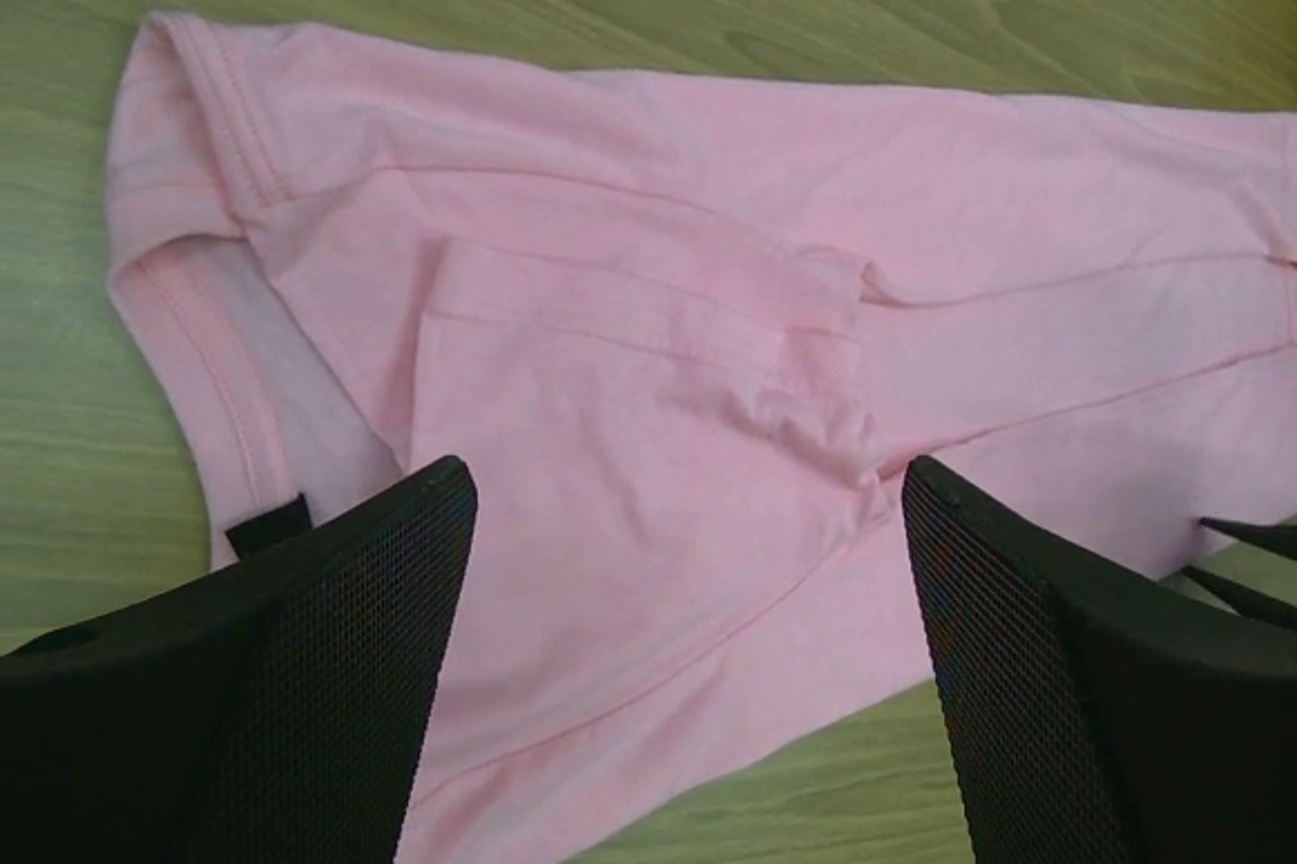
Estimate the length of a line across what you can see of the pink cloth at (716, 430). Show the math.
Physical size ~ 25.8 cm
Edge pixels: (684, 788), (749, 81)
Size in the image = sqrt((749 - 684)**2 + (788 - 81)**2) = 710 px
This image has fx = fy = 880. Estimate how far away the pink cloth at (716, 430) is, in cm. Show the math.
Distance from the camera = focal length * physical size / size in the image = 880 * 25.8 / 710 = 32.0 cm
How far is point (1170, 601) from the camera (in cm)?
8.7
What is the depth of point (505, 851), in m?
0.27
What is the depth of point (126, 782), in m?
0.06
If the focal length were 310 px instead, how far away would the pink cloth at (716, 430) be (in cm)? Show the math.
Distance from the camera = focal length * physical size / size in the image = 310 * 25.8 / 710 = 11.3 cm
